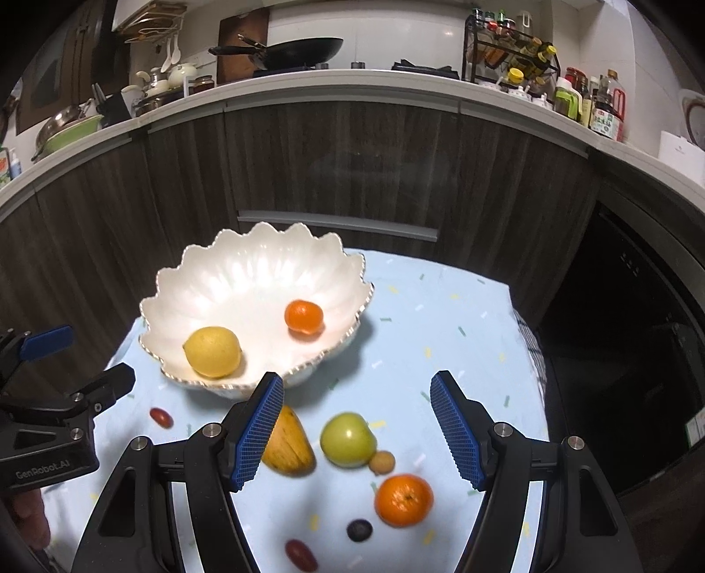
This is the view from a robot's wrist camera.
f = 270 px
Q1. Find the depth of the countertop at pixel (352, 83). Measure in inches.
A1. ~17.3 inches.

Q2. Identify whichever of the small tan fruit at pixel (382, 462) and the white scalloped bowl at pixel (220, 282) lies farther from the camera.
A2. The white scalloped bowl.

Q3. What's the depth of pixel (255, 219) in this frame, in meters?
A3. ~0.732 meters.

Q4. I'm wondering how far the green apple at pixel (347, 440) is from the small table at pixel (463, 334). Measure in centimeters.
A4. ~21.2 centimeters.

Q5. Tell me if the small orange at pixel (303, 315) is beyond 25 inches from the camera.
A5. No.

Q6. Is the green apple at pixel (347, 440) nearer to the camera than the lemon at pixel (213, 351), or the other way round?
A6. The green apple.

